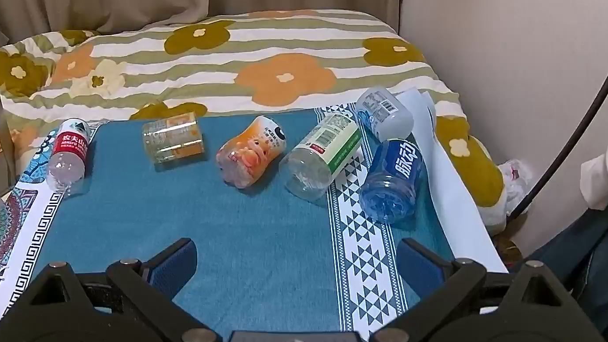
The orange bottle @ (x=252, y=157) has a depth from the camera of 385mm.
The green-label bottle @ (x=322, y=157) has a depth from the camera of 370mm.
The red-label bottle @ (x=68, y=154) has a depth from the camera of 398mm.
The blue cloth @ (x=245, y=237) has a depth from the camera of 362mm.
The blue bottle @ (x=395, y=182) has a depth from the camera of 337mm.
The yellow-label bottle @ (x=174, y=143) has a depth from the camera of 422mm.
